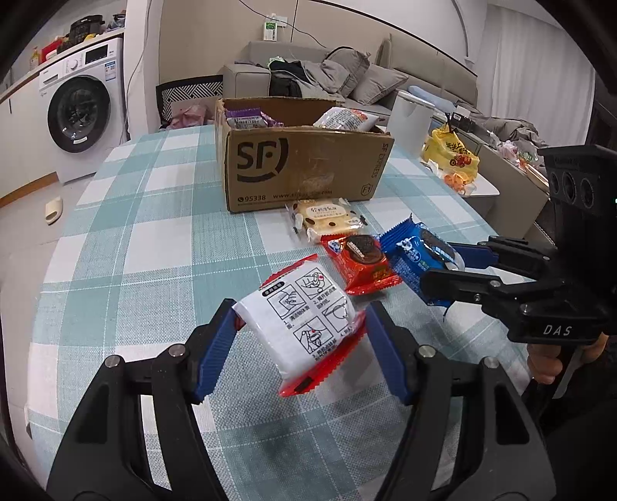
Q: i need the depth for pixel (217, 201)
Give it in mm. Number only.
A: 288
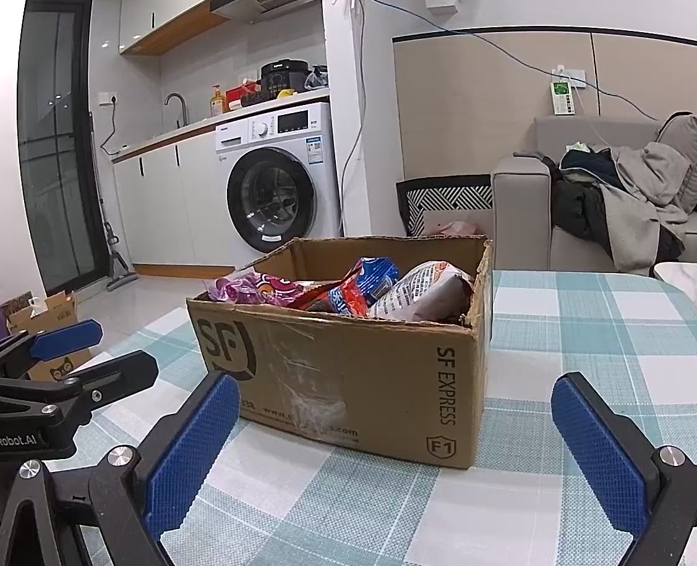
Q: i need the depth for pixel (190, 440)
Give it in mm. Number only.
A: 82
